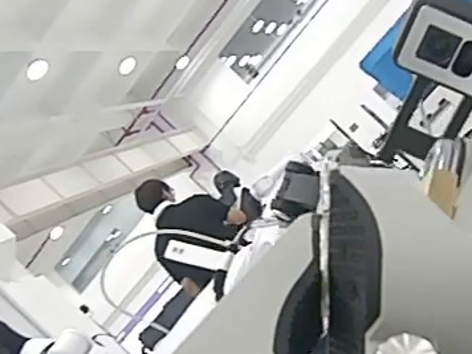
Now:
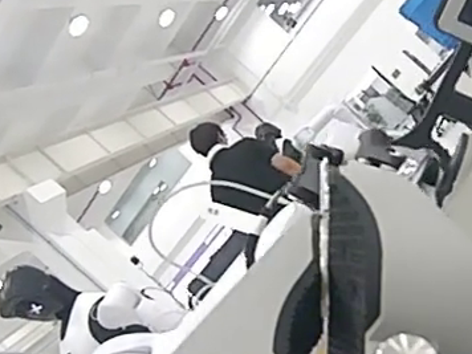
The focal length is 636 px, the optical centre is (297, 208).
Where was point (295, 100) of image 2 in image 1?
[253, 150]
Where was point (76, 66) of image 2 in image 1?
[32, 111]
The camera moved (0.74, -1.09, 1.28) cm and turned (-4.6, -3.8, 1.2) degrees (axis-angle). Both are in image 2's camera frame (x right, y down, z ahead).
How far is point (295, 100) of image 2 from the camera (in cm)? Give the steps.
Match in image 1: (253, 150)
Lens distortion: small
Corrected for the turn = (253, 150) rotated by (4.6, 3.8, -1.2) degrees = (293, 99)
Shift in x = 293 - 295 = -2 px, too small to triangulate
Estimated depth: about 618.3 cm
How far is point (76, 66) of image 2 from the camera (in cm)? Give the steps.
Match in image 1: (32, 111)
Lens distortion: too large to triangulate
Estimated depth: about 575.3 cm
